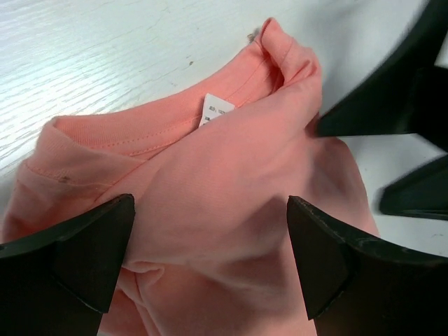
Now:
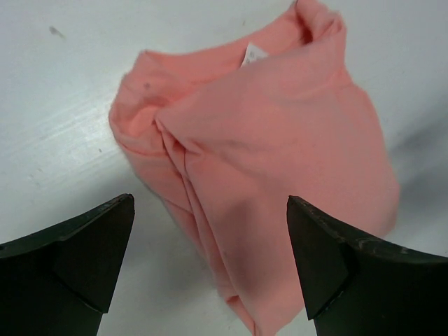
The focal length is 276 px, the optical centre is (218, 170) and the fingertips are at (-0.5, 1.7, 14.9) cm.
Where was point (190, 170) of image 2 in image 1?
[147, 293]
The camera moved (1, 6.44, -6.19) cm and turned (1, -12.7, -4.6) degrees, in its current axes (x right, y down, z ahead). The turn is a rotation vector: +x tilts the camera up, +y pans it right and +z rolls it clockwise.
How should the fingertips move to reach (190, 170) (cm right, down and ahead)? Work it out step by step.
In image 1: (147, 293)
Lens distortion: small
Without the rotation = (147, 293) rotated by (-1, 12.7, 4.6) degrees = (200, 291)
Parallax in y = 291 − 170 = 121 px
Pixels from centre = 291 − 170 = 121 px
Depth = (focal length × move down − pixels from centre × move ahead) / parallax = (276 × 6.44 − 121 × (-6.19)) / 121 = (1777.44 − (-748.99)) / 121 = 2526.43 / 121 = 20.9 cm
Right of the camera = (x − centre x) × depth / focal length = (190 − 218) × 20.9 / 276 = -2.1 cm
Down from the camera = (y − centre y) × depth / focal length = (170 − 170) × 20.9 / 276 = 0.0 cm
From the fingertips = (right, down, depth) − fingertips = (-2.1, 0.0, 20.9) − (-0.5, 1.7, 14.9) = (-1.6, -1.7, 6.0) cm
If I closed now, would that point be between the fingertips? no
